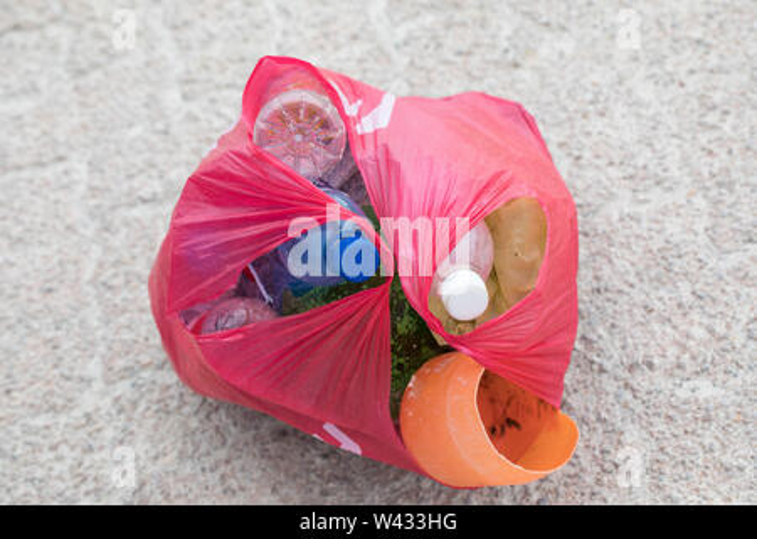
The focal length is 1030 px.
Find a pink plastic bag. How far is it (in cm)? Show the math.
Position in the image: (355, 327)
Edge pixels: (157, 324), (564, 189)
Size in pixels = √((564 - 157)² + (324 - 189)²) = 429 px
True size ≈ 28.4 cm
Distance = focal length × true size / size in pixels = 1030 × 28.4 / 429 = 68.2 cm
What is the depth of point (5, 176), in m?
0.909
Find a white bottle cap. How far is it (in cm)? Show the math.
Position in the image: (465, 295)
Edge pixels: (449, 273), (478, 315)
Size in pixels = √((478 - 449)² + (315 - 273)²) = 51 px
True size ≈ 3.1 cm
Distance = focal length × true size / size in pixels = 1030 × 3.1 / 51 = 62.6 cm
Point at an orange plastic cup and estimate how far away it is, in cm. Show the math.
Position in the image: (481, 426)
Edge pixels: (402, 400), (571, 455)
Size in pixels = √((571 - 402)² + (455 - 400)²) = 178 px
True size ≈ 12.2 cm
Distance = focal length × true size / size in pixels = 1030 × 12.2 / 178 = 70.6 cm
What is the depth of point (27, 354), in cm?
86.8
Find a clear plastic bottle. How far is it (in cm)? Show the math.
Position in the image: (466, 275)
Edge pixels: (455, 317), (481, 223)
Size in pixels = √((481 - 455)² + (317 - 223)²) = 98 px
True size ≈ 6.0 cm
Distance = focal length × true size / size in pixels = 1030 × 6.0 / 98 = 63.1 cm
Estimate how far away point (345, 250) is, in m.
0.648
